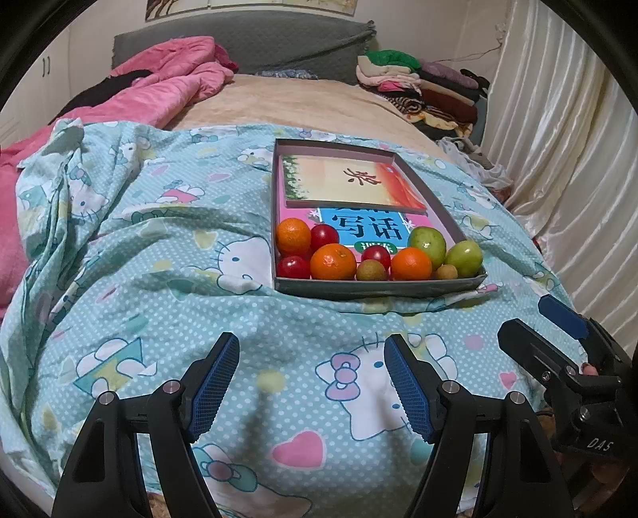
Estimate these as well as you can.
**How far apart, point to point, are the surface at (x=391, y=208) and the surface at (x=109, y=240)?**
35.3 cm.

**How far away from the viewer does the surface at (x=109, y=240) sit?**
20.1 cm.

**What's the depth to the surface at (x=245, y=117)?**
51.4 cm.

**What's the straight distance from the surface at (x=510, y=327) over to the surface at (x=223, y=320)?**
18.4 cm.

